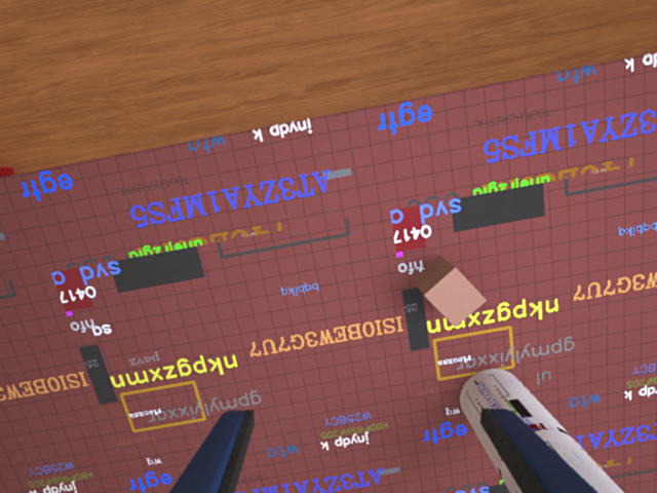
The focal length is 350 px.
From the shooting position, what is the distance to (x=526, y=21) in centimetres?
103.5

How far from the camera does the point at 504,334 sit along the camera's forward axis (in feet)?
0.94

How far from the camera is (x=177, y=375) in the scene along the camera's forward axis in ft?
0.95

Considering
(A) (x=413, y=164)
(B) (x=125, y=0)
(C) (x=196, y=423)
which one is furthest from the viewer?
(B) (x=125, y=0)

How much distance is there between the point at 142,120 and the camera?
1.08 m

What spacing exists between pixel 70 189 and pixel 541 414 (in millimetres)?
370

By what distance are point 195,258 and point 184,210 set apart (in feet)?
0.12

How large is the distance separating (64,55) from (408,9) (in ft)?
3.40

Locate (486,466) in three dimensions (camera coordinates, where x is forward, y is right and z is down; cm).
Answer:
(31.4, 14.3, 19.9)

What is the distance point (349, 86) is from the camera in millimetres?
1067

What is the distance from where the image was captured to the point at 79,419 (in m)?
0.30

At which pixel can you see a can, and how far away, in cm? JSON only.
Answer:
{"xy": [527, 407], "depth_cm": 24.0}

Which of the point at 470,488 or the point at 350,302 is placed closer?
the point at 350,302

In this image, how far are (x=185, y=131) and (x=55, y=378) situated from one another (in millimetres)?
954

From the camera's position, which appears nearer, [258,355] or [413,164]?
[413,164]

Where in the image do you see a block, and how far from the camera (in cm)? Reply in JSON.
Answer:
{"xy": [449, 290], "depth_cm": 24.0}

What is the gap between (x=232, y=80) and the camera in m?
1.06

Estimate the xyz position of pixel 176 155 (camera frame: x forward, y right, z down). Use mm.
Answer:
(252, -111, -66)

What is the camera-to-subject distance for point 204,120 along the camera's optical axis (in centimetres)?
108.2
